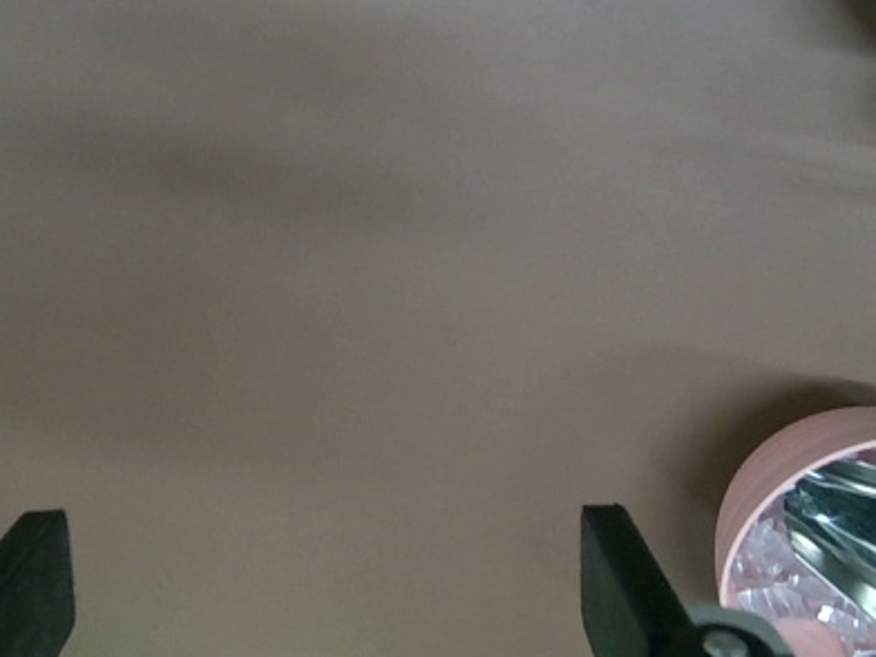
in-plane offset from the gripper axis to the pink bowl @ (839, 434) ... 270 millimetres to the right / 107 millimetres down
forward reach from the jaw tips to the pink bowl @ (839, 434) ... 308 millimetres
